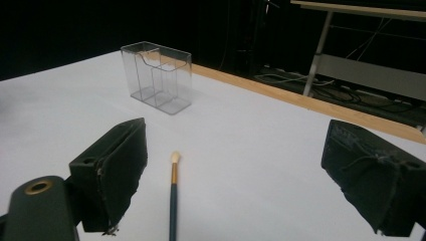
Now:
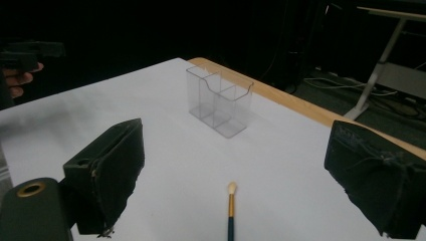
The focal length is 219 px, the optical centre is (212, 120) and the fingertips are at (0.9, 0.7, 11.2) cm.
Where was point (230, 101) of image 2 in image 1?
[168, 72]
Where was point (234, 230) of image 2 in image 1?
[178, 196]
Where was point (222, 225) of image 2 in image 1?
[164, 192]
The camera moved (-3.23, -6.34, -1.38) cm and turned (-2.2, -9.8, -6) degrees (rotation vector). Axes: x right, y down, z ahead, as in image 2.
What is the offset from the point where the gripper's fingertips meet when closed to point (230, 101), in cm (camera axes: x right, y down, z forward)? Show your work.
Same point in image 1: (168, 72)
Lens distortion: small
Corrected for the turn = (168, 72) rotated by (2.2, 9.8, 6) degrees = (211, 62)
Shift in y = 62 - 101 = -39 px
Pixels from centre = 62 - 120 = -58 px
Depth = (focal length × move down - pixels from centre × move ahead) / shift = (219 × (-6.34) - (-58) × (-1.38)) / (-39) = (-1388.46 - 80.04) / (-39) = -1468.5 / (-39) = 37.7 cm
Right of the camera = (x - centre x) × depth / focal length = (230 - 212) × 37.7 / 219 = 3.1 cm
Down from the camera = (y - centre y) × depth / focal length = (101 - 120) × 37.7 / 219 = -3.3 cm
From the fingertips = (right, down, depth) - fingertips = (3.1, -3.3, 37.7) - (0.9, 0.7, 11.2) = (2.2, -4.0, 26.5) cm
If I closed now, would that point be between the fingertips? no
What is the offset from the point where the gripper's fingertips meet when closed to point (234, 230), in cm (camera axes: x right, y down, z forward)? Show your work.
Same point in image 1: (178, 196)
Lens distortion: small
Corrected for the turn = (178, 196) rotated by (2.2, 9.8, 6) degrees = (209, 184)
Shift in y = 184 - 230 = -46 px
Pixels from centre = 184 - 120 = 64 px
Depth = (focal length × move down - pixels from centre × move ahead) / shift = (219 × (-6.34) - 64 × (-1.38)) / (-46) = (-1388.46 - (-88.32)) / (-46) = -1300.14 / (-46) = 28.3 cm
Right of the camera = (x - centre x) × depth / focal length = (234 - 212) × 28.3 / 219 = 2.8 cm
Down from the camera = (y - centre y) × depth / focal length = (230 - 120) × 28.3 / 219 = 14.2 cm
From the fingertips = (right, down, depth) - fingertips = (2.8, 14.2, 28.3) - (0.9, 0.7, 11.2) = (1.9, 13.5, 17.1) cm
If I closed now, would that point be between the fingertips? no
